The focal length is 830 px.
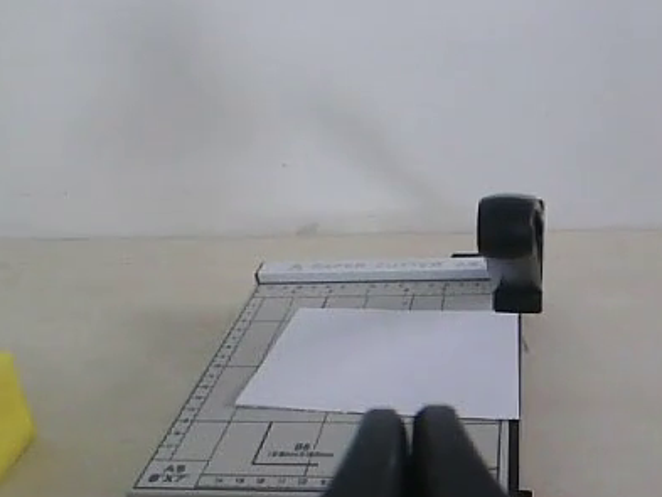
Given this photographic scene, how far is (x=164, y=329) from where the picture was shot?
2.004 ft

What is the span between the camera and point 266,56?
67.0 centimetres

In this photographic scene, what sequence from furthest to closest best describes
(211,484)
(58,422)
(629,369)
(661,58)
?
1. (661,58)
2. (58,422)
3. (629,369)
4. (211,484)

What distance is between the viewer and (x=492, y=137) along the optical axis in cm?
65.5

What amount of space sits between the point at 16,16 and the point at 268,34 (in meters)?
0.210

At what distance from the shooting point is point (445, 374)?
0.444m

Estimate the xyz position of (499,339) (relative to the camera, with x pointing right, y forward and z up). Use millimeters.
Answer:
(96, 468, -52)

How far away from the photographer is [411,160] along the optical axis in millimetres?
681

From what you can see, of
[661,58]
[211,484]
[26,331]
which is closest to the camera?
[211,484]

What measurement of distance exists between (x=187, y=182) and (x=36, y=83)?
0.481 feet

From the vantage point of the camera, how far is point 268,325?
519 mm

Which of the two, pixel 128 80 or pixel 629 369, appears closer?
pixel 629 369

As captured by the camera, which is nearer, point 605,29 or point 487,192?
point 605,29

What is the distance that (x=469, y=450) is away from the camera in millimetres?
100

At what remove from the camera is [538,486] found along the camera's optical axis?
1.347ft

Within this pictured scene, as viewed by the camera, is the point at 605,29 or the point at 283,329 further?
the point at 605,29

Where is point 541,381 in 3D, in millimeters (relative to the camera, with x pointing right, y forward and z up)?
(126, 490, -80)

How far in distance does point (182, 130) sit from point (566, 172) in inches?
12.68

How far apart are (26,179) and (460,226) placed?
390 millimetres

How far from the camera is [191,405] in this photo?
455mm

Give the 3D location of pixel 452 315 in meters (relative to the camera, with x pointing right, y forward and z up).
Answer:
(0.073, 0.498, -0.041)

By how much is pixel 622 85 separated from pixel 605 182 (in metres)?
0.080

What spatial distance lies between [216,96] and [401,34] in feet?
0.538
